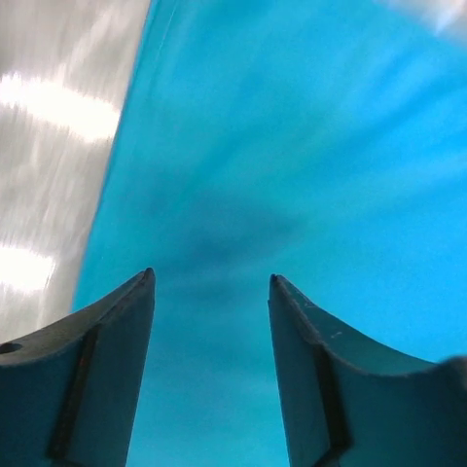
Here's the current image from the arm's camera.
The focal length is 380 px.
From the end effector fingertips to the teal cloth seen at (321, 143) it is 13.4 cm.
